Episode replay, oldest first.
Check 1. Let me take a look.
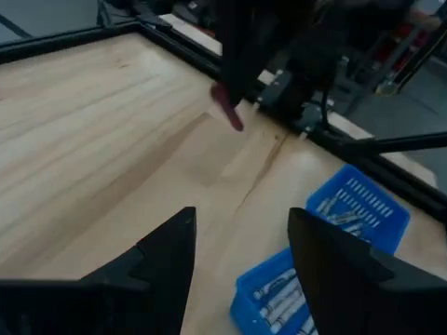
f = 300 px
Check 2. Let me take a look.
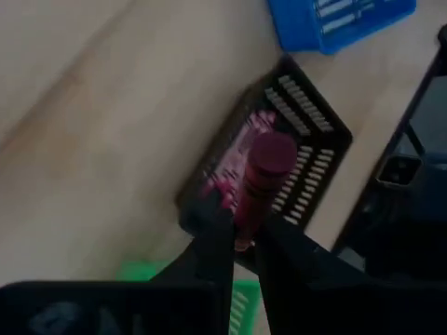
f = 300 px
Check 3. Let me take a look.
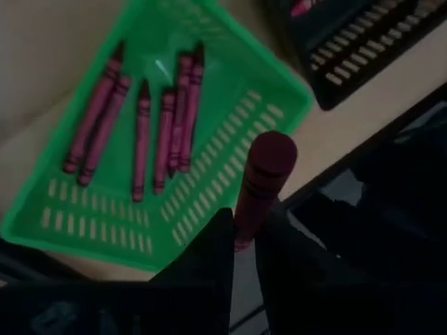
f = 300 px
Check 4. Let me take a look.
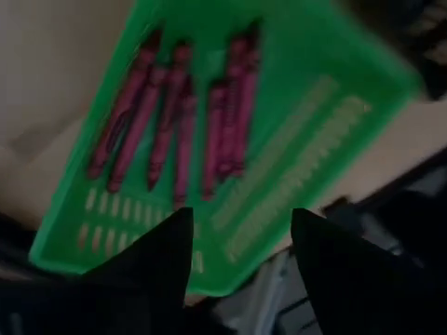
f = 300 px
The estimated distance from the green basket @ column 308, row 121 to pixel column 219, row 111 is 4.9 cm.
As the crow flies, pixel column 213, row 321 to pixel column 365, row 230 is 16.8 cm.
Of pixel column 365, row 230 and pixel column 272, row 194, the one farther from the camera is pixel column 365, row 230.
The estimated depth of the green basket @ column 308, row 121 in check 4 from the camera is 16.6 cm.
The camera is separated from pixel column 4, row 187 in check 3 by 19.4 cm.
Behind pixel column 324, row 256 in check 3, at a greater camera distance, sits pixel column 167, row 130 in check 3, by 13.7 cm.
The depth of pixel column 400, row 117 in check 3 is 30.6 cm.
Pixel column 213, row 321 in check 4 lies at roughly 29.3 cm from the camera.
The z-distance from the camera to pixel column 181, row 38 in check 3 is 18.6 cm.
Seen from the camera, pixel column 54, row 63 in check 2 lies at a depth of 20.2 cm.
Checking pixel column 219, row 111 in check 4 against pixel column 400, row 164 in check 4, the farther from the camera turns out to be pixel column 400, row 164 in check 4.
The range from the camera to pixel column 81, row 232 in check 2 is 22.2 cm.
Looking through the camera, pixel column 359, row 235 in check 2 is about 37.9 cm away.
